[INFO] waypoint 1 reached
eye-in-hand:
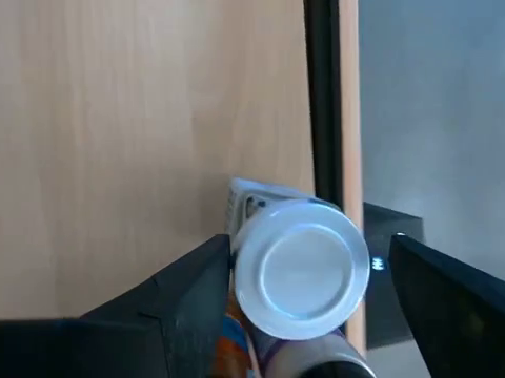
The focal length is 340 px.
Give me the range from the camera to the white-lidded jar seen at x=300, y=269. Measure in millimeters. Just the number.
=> 104
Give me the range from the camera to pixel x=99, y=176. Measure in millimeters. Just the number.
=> 195
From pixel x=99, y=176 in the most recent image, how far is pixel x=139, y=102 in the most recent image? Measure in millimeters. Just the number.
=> 47
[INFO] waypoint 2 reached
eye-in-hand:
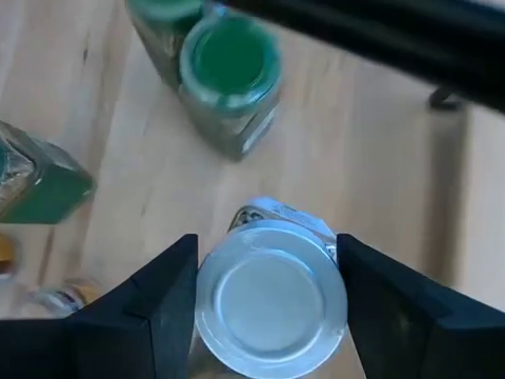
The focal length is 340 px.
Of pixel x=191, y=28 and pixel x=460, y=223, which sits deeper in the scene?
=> pixel x=460, y=223
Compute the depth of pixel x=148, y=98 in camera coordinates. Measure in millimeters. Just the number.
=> 253
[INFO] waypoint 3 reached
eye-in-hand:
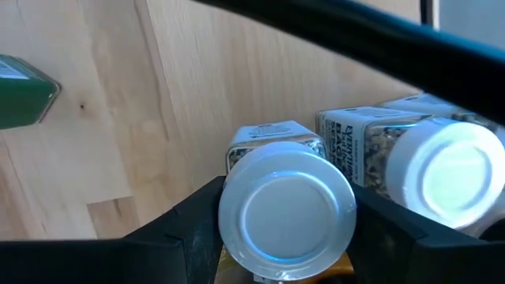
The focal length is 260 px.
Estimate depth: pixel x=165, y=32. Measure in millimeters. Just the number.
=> 177
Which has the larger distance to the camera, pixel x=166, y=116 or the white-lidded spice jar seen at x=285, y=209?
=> pixel x=166, y=116
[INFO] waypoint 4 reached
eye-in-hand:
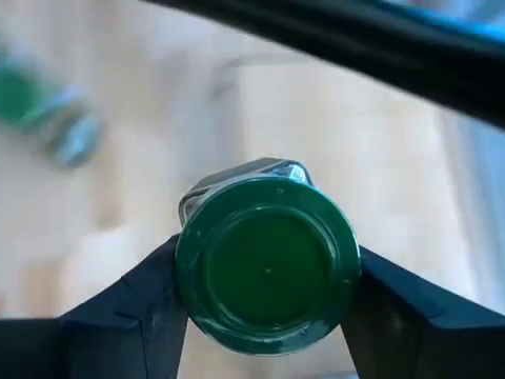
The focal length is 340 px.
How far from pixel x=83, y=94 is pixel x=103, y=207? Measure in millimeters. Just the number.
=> 111
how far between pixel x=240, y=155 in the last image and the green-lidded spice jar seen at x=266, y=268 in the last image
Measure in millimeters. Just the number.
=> 205
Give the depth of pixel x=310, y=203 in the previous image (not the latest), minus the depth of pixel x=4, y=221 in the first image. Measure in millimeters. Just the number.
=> -110
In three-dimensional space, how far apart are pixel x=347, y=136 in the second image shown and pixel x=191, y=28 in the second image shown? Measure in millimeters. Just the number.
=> 147
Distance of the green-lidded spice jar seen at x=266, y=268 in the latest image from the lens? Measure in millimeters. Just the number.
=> 80
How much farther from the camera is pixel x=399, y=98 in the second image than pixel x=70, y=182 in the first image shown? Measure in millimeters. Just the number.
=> 72
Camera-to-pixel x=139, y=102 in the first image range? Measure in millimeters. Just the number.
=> 195
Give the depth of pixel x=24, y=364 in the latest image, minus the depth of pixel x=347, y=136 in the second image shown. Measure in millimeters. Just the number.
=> -226
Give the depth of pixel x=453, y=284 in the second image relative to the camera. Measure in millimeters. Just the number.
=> 209
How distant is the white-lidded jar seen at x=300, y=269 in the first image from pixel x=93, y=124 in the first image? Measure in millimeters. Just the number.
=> 148
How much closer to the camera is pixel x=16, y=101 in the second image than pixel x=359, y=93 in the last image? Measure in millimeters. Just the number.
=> 54
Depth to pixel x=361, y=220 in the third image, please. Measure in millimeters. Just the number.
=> 80
